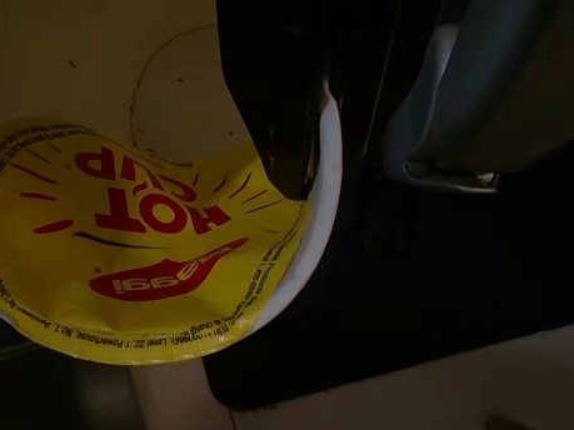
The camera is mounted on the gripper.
distance from camera to point (85, 299) = 9.8 centimetres.
estimated depth of the white noodle cup @ (130, 203) = 13.2 centimetres.
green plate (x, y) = Not in the image.
